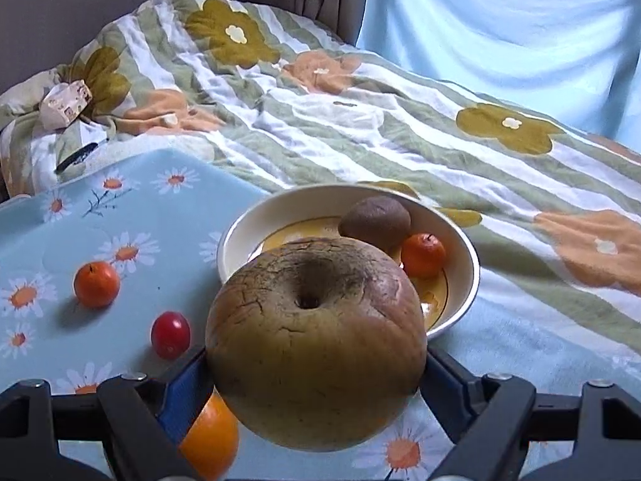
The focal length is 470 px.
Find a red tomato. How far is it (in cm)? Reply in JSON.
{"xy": [171, 335], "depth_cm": 29.8}
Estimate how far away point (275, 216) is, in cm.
41.1
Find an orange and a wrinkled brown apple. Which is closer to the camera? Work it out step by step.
Orange: pixel (211, 443), depth ≈ 21.7 cm
Wrinkled brown apple: pixel (315, 343), depth ≈ 10.9 cm
Depths: 10.9 < 21.7
Closer to the camera: wrinkled brown apple
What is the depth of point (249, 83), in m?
1.221
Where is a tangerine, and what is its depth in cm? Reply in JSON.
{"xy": [96, 284], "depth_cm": 33.1}
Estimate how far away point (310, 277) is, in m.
0.129
